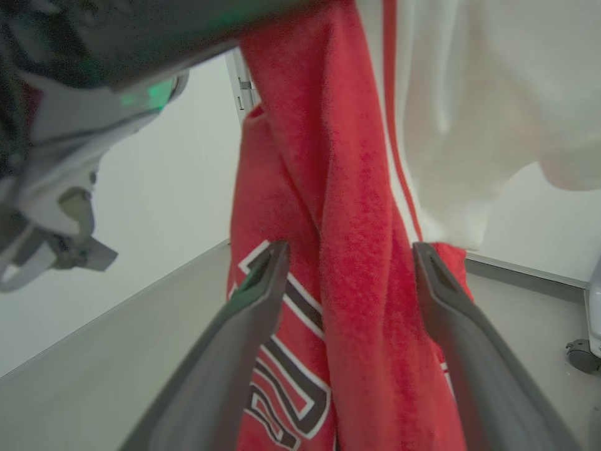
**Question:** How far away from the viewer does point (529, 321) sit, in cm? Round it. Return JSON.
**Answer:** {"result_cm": 67}

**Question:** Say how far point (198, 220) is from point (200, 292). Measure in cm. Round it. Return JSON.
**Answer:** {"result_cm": 23}

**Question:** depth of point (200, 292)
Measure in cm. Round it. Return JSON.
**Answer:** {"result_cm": 97}

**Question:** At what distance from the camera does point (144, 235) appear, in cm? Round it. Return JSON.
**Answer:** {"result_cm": 82}

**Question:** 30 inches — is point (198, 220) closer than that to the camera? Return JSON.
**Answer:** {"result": false}

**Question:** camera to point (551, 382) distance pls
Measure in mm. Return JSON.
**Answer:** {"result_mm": 525}

